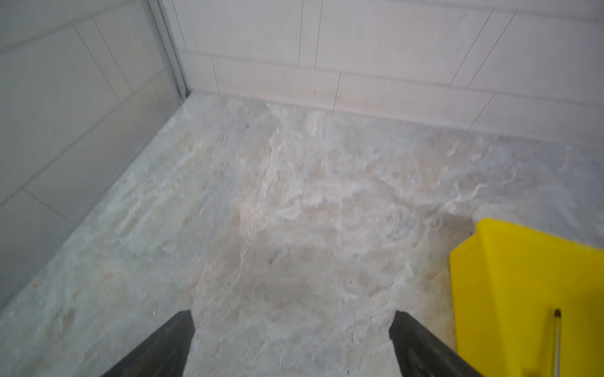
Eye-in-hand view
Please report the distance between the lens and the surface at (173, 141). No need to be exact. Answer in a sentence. Along the camera's viewing axis, the surface at (173, 141) is 42 centimeters out.
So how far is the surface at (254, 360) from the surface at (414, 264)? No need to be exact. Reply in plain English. Straight-line distance, the surface at (254, 360) to the surface at (414, 264): 23 centimeters.
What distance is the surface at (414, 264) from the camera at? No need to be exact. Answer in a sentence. Looking through the camera, the surface at (414, 264) is about 29 centimeters away.
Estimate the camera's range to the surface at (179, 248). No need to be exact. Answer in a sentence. The surface at (179, 248) has a depth from the camera of 29 centimeters.
